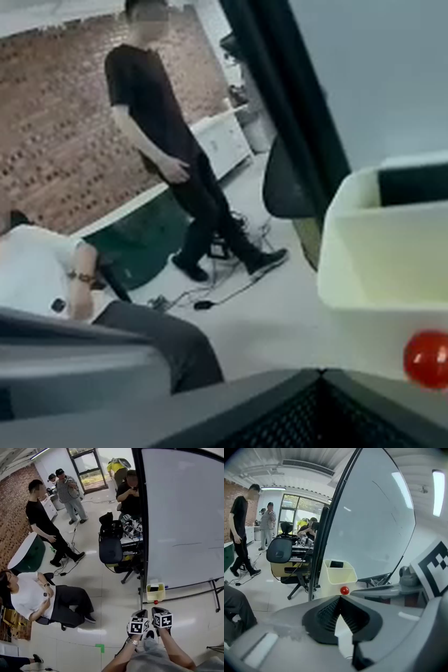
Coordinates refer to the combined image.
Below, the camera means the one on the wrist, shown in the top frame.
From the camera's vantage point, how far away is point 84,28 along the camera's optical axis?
309.8 centimetres

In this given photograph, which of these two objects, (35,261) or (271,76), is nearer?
(271,76)

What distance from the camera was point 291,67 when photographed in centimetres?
17.8

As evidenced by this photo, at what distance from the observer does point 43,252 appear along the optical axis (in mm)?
1186

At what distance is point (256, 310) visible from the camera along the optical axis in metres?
1.655

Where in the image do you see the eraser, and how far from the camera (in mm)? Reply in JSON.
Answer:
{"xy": [419, 182], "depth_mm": 165}

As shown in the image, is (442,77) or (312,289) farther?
(312,289)

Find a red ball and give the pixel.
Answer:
[434, 361]

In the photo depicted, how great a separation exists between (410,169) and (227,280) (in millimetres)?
1909

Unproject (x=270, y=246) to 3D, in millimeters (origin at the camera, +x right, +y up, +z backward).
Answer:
(296, -149, -2114)

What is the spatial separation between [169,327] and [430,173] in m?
0.930

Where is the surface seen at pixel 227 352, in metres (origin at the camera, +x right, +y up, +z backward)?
(-0.003, -0.618, -1.521)

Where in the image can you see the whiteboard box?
(442, 280)

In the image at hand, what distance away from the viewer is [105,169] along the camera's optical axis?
3219 millimetres

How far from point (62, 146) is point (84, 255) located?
85.86 inches

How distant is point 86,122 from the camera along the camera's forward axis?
3.122 m

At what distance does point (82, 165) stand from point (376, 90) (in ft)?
10.781

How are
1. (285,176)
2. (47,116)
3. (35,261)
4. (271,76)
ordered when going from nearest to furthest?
(271,76) → (285,176) → (35,261) → (47,116)

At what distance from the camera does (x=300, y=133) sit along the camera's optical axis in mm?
197

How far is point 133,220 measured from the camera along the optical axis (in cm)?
254.0
